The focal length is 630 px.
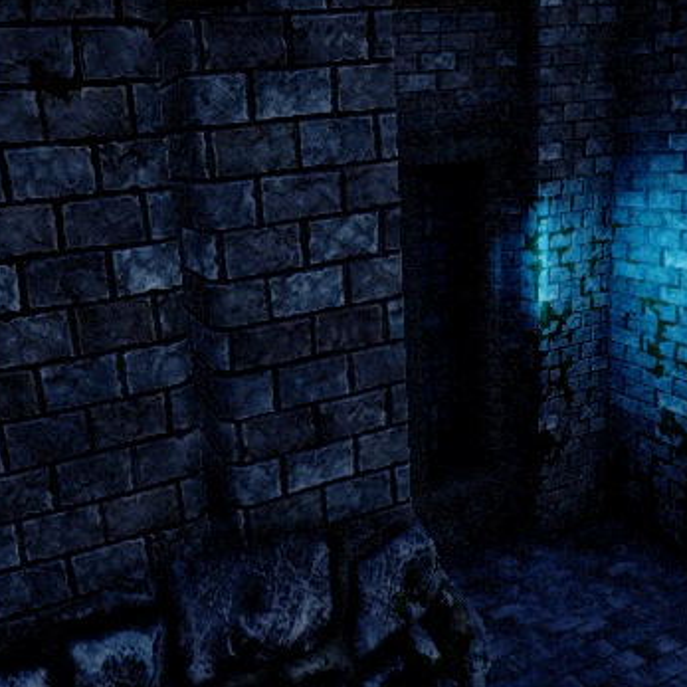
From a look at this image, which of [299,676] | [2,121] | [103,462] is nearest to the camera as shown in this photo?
[2,121]

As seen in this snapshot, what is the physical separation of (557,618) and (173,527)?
5.59m

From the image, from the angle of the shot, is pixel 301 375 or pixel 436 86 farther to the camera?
pixel 436 86

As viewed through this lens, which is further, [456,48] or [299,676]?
[456,48]

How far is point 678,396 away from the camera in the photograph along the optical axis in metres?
7.43

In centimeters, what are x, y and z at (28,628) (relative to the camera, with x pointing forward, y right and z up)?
(228, -116, -104)

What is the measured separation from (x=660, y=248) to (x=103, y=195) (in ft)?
21.5

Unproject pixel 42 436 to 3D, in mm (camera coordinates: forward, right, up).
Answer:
(2115, -1059, -327)

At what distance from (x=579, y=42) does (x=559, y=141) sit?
98 centimetres

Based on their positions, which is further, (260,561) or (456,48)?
(456,48)

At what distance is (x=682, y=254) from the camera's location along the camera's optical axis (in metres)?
6.98

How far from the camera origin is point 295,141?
2.28m

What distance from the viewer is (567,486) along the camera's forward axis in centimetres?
813

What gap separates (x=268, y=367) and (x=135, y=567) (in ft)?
3.00

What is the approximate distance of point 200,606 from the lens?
8.13 feet

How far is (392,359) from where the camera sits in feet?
9.01

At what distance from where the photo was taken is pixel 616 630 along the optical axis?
22.5ft

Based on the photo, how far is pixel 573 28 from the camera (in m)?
6.50

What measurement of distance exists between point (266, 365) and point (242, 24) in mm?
1252

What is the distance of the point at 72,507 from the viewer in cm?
224

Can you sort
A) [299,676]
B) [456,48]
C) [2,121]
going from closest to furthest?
1. [2,121]
2. [299,676]
3. [456,48]

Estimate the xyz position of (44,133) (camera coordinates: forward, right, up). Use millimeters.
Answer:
(1855, -965, 676)

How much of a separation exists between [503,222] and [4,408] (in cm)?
599
